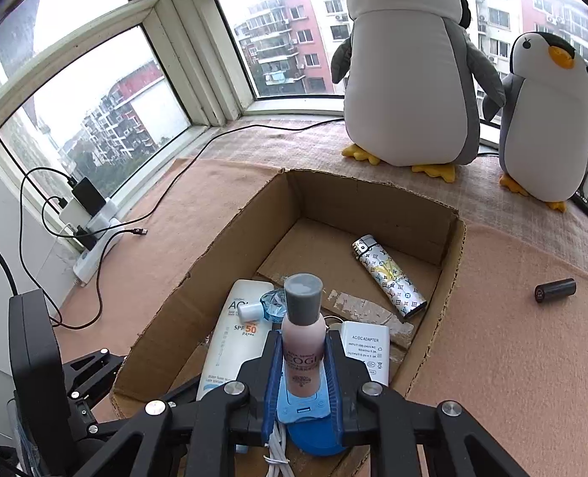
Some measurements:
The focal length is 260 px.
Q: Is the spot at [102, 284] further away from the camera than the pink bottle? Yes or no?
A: yes
